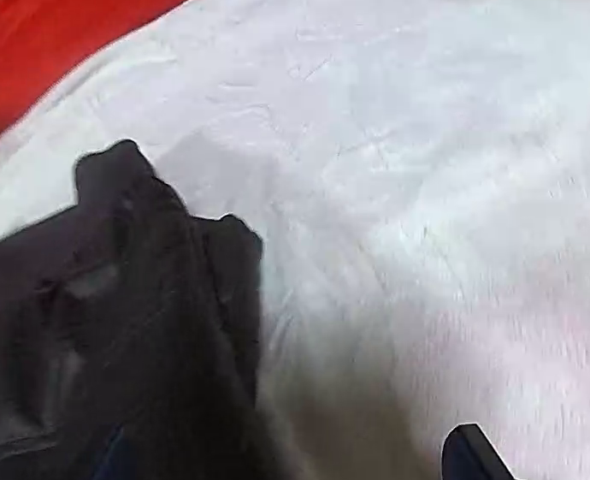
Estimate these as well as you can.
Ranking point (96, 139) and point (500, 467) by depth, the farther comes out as point (96, 139).
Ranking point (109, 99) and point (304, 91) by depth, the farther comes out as point (109, 99).
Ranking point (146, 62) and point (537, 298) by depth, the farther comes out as point (146, 62).
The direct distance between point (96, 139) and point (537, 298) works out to 400mm.
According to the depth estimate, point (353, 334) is 205mm from the camera.
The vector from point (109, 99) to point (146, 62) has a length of 56mm.
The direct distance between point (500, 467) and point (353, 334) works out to 121mm.
